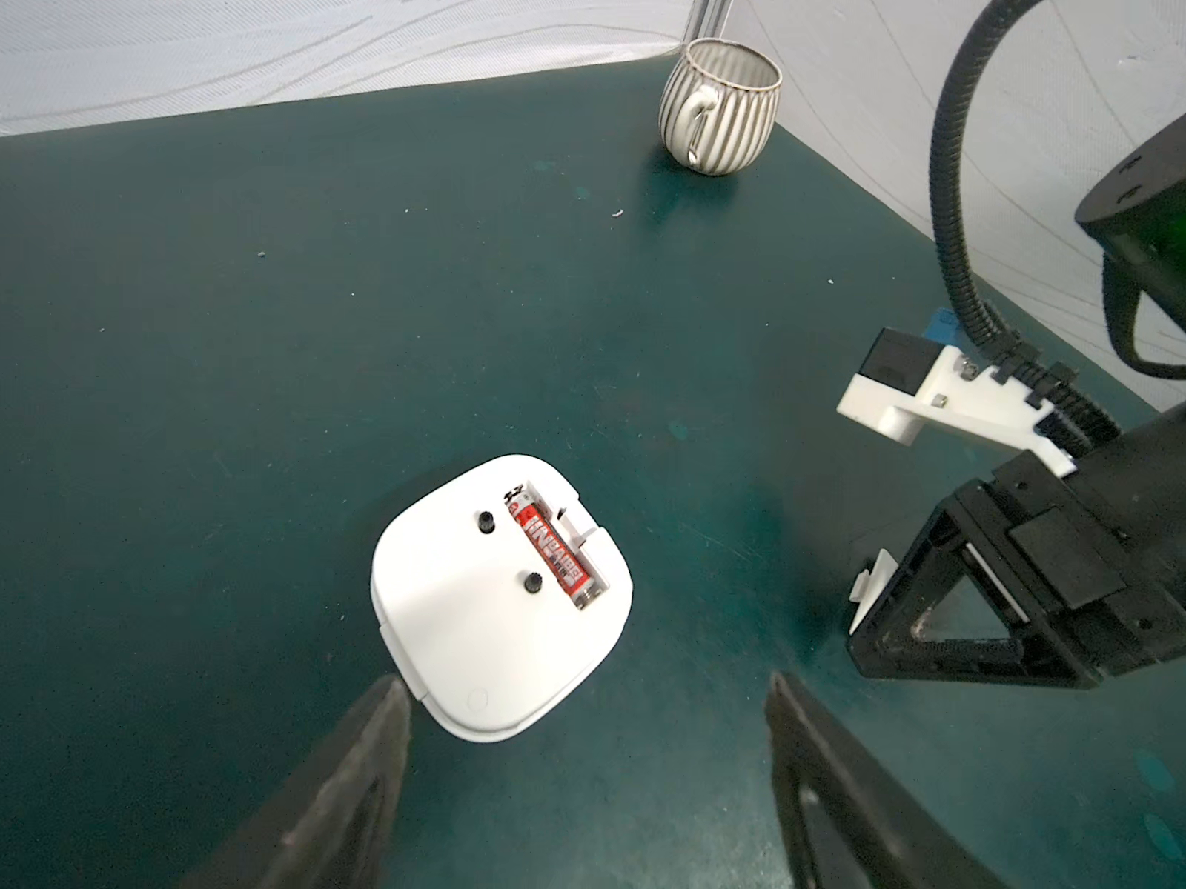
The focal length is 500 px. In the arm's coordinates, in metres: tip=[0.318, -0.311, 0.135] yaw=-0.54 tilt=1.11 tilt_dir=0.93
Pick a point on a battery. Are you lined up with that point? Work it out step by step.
Battery: pixel (526, 510)
Going straight down, the gripper lands at: (521, 766)
Gap right in the picture ~ -0.008 m
Gap up in the picture ~ 0.081 m
Picture right, in the arm's axes = (cos(yaw), sin(yaw)) = (cos(-0.54), sin(-0.54)) = (0.858, -0.514)
Picture up, in the arm's axes = (-sin(yaw), cos(yaw)) = (0.514, 0.858)
Move = gap right * picture right + gap up * picture up = -0.008 * (0.858, -0.514) + 0.081 * (0.514, 0.858) = (0.035, 0.074) m
New position = tip + move = (0.318, -0.311) + (0.035, 0.074) = (0.353, -0.237) m
Distance to move = sqrt(0.035**2 + 0.074**2) = 0.082 m
Lined up (within 0.02 m)? 0.082 >= 0.02, so no
